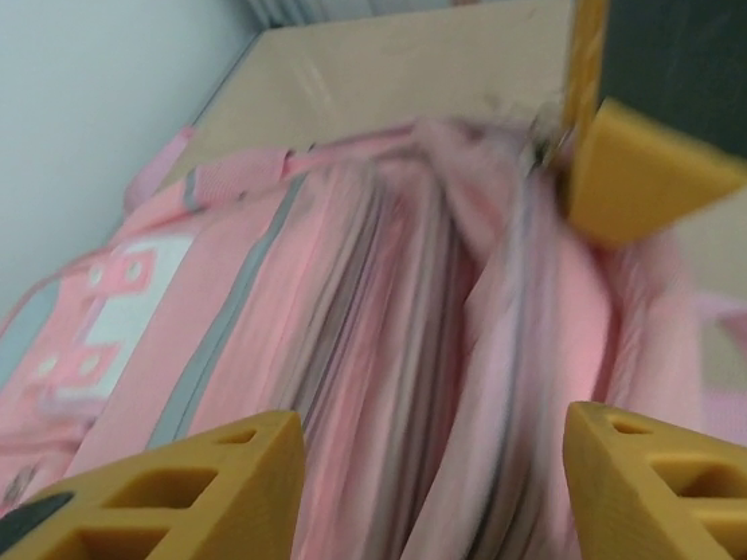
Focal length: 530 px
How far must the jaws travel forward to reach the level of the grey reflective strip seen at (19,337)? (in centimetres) 20.3
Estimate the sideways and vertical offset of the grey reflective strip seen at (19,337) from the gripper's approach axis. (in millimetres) left by 266, then down by 135
